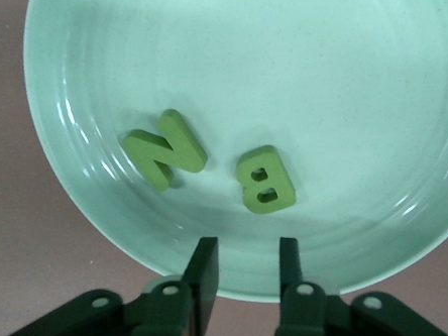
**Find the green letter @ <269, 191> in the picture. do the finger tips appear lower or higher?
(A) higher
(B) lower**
B

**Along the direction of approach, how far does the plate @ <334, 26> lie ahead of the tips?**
1.2cm

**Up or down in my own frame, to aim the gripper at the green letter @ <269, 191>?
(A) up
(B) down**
A

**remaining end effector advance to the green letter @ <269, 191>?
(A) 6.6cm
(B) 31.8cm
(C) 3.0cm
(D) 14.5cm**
C

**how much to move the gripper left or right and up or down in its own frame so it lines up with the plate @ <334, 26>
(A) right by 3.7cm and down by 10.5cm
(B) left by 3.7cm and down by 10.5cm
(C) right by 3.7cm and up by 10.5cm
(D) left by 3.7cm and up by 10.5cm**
C

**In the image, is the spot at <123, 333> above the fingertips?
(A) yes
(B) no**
B

